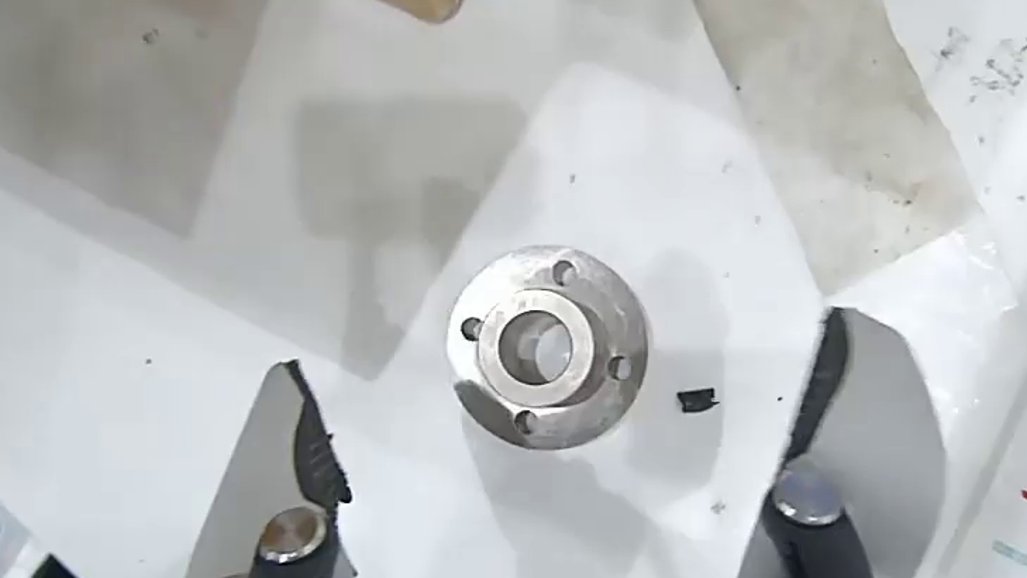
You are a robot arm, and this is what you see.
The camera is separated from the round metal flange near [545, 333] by 18.7 centimetres.
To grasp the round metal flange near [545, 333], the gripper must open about 5.5 centimetres.
